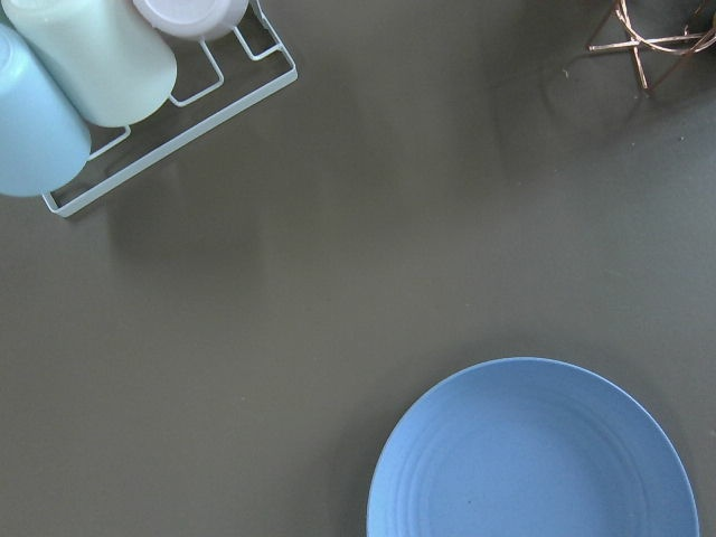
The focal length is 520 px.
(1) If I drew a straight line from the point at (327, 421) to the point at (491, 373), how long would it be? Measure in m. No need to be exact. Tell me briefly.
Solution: Around 0.13 m.
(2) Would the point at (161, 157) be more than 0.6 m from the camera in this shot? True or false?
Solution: False.
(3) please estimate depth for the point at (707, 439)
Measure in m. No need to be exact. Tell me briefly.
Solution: It's 0.39 m away.
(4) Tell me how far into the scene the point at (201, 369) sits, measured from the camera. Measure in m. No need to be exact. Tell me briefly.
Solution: I'd say 0.40 m.
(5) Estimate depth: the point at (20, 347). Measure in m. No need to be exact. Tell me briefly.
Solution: It's roughly 0.40 m from the lens.
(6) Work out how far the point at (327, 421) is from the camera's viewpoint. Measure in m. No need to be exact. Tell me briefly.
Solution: It's roughly 0.39 m from the lens.
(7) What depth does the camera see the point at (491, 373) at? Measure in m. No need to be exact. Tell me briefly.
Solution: Roughly 0.38 m.
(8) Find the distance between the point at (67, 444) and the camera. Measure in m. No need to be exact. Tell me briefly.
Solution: I'd say 0.39 m.
